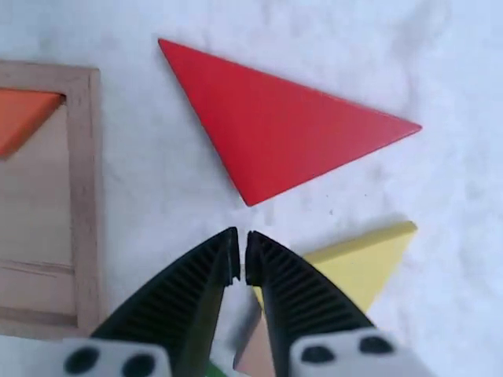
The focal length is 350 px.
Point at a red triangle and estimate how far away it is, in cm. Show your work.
Location: (283, 126)
Edges: (248, 206), (290, 81)
Size in the image = sqrt((290 - 248)**2 + (206 - 81)**2) = 132 px
Physical size ~ 4.7 cm
Distance from the camera = focal length * physical size / size in the image = 350 * 4.7 / 132 = 12.5 cm
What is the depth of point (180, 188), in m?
0.141
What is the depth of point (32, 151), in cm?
13.9
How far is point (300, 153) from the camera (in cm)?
12.5
